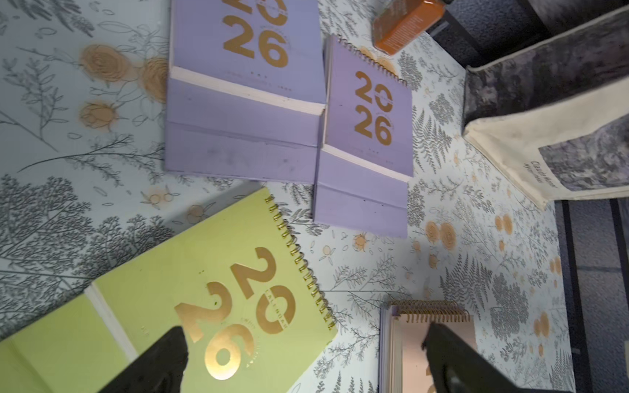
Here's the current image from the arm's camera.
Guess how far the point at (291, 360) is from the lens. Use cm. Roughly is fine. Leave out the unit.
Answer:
22
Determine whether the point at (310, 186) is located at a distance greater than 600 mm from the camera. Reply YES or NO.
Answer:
NO
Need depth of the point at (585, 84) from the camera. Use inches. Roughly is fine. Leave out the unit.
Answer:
16
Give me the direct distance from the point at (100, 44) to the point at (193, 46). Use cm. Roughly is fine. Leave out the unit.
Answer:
7
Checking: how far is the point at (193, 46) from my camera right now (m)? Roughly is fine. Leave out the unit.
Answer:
0.20
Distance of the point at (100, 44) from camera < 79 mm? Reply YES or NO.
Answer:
NO
